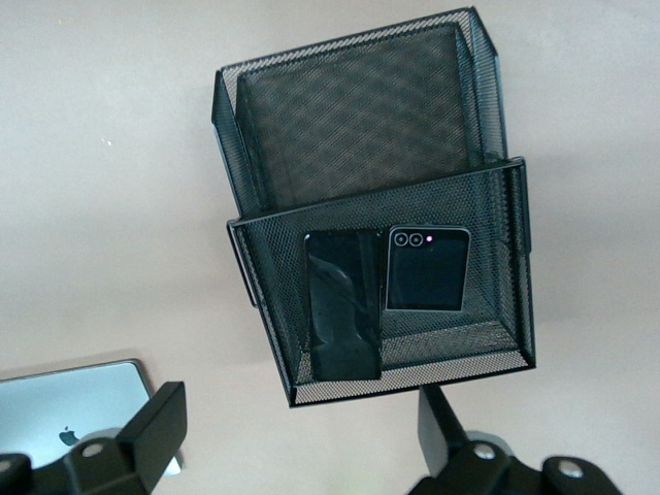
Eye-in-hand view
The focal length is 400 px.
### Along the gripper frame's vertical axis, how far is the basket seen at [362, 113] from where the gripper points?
Up by 0.18 m

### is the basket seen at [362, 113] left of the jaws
Nope

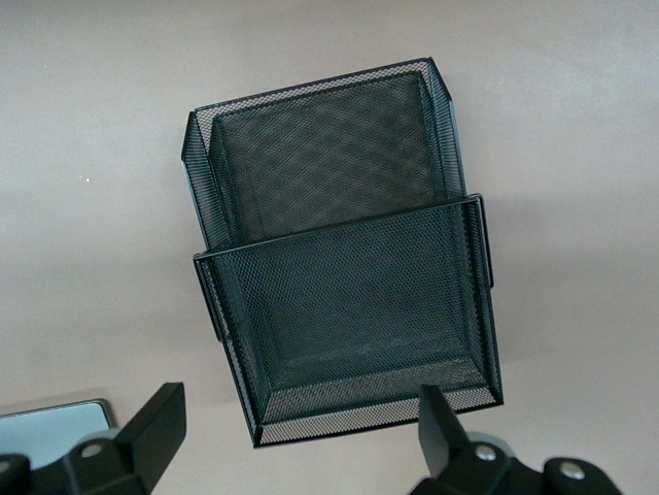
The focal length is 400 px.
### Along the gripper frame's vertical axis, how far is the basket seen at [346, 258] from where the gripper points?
Up by 0.01 m

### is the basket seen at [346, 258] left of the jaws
Nope

